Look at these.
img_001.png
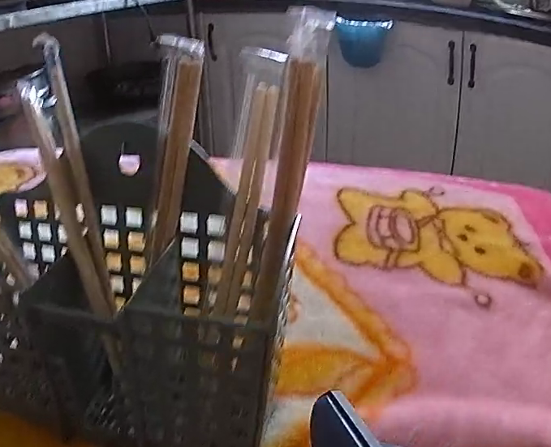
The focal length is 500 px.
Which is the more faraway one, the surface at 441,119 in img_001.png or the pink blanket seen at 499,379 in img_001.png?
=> the surface at 441,119 in img_001.png
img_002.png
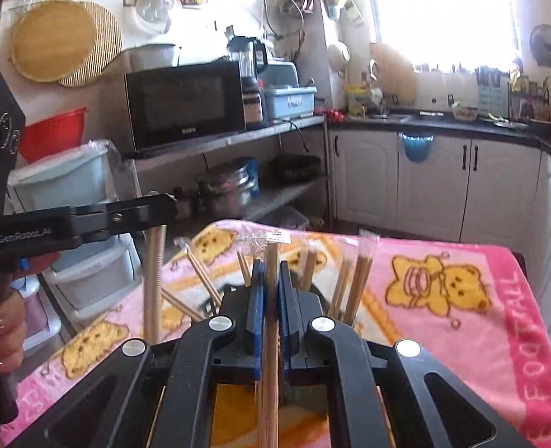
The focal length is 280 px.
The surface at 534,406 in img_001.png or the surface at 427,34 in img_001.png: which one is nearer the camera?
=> the surface at 534,406 in img_001.png
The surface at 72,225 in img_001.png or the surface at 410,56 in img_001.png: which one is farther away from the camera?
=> the surface at 410,56 in img_001.png
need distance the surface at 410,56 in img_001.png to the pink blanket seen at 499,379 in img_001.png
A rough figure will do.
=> 123 cm
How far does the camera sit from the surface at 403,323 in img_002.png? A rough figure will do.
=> 39 cm
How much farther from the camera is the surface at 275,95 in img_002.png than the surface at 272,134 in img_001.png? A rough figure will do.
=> 102 cm
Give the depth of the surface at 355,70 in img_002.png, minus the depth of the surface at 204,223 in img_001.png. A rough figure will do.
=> 153 cm
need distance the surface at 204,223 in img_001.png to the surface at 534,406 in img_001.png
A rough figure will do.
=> 24 cm
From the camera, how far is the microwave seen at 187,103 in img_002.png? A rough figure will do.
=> 80 cm
